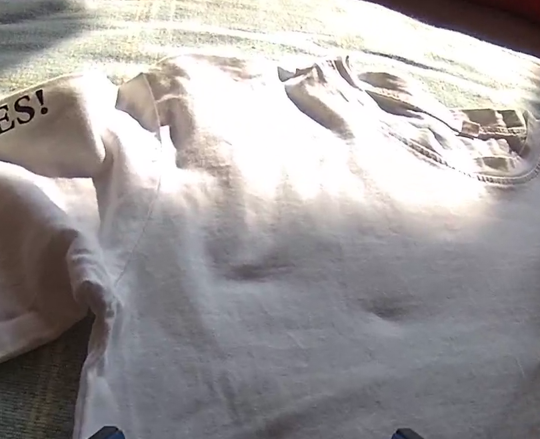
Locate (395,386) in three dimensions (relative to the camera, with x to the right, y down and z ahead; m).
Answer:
(0.054, 0.069, 0.197)

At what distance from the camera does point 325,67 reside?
0.329m

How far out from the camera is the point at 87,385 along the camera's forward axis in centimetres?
16.1

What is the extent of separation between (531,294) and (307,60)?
0.724 feet

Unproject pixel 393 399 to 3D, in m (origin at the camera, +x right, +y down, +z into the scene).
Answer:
(0.052, 0.073, 0.193)

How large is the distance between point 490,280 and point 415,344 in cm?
6.9

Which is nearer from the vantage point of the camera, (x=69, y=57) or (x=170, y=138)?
(x=170, y=138)

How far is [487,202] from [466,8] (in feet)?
1.156

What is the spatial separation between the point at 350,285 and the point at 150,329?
0.092 metres

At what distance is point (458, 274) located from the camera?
0.804 feet

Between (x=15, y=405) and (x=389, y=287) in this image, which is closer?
(x=15, y=405)

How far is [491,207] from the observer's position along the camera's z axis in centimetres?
29.1

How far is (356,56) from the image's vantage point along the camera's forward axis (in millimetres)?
377

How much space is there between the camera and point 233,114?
11.03 inches

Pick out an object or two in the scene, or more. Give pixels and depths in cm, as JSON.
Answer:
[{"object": "white long-sleeved shirt", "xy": [331, 282], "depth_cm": 22.4}]

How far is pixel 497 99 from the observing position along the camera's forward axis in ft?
1.302

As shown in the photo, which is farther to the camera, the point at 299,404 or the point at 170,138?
the point at 170,138

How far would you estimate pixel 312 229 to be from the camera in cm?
24.2
